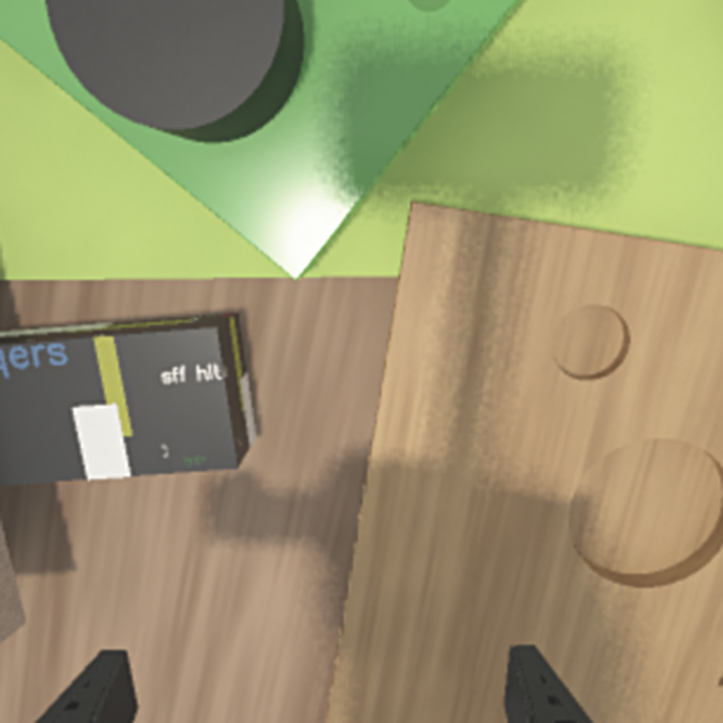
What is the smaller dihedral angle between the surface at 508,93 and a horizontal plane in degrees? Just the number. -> 0
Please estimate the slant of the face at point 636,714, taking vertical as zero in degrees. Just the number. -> 90
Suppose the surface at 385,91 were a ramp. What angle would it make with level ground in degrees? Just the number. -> 0
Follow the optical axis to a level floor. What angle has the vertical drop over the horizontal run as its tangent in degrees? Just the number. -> 77
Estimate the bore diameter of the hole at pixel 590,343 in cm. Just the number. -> 2
